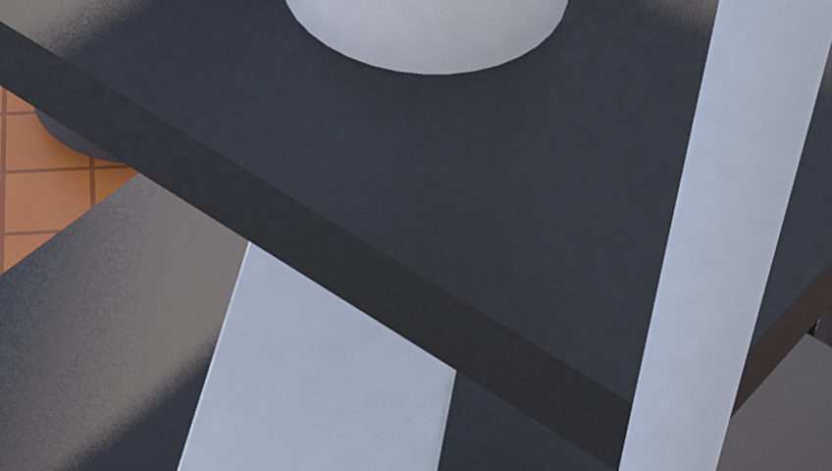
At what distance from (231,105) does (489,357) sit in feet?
0.230

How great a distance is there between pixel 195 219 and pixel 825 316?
245 millimetres

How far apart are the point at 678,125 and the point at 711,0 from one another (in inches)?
1.55

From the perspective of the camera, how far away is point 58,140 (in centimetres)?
87.1

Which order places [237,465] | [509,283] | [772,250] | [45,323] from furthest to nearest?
[45,323]
[237,465]
[509,283]
[772,250]

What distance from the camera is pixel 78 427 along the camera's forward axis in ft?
1.713

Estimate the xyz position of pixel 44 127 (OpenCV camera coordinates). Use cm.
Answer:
(-16.6, -4.9, 87.6)

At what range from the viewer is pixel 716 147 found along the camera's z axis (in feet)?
0.856

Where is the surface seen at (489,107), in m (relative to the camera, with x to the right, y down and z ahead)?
(0.014, -0.024, 0.364)

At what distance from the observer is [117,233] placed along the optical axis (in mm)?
574

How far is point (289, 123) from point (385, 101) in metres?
0.019

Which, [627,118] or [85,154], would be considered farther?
[85,154]

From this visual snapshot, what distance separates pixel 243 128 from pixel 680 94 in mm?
83

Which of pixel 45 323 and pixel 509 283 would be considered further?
pixel 45 323

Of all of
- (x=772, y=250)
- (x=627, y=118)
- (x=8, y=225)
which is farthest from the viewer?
(x=8, y=225)

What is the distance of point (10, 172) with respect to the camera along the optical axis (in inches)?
33.89

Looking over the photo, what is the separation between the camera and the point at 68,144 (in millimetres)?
867

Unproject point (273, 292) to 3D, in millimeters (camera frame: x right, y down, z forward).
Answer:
(-38, 15, 519)

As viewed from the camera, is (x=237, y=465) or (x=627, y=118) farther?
(x=237, y=465)

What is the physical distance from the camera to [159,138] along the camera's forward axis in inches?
14.19

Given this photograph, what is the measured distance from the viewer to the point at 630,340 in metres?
0.324

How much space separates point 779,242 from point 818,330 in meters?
0.375

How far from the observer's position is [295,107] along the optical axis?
36.1 cm
